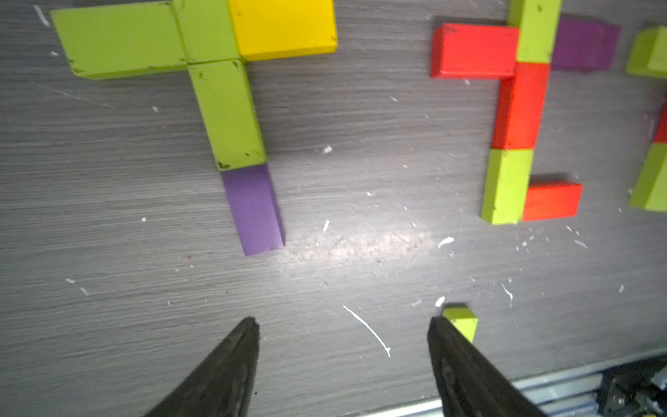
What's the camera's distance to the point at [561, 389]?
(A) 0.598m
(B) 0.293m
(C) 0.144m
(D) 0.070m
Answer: (B) 0.293m
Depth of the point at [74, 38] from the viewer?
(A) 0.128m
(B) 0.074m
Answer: (A) 0.128m
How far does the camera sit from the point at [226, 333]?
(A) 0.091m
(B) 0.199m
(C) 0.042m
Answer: (B) 0.199m
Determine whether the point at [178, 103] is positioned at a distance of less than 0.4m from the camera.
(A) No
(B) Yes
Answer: (B) Yes
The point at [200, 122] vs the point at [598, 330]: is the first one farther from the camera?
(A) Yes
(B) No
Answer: (B) No
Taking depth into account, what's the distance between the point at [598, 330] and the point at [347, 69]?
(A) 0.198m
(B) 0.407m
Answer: (B) 0.407m
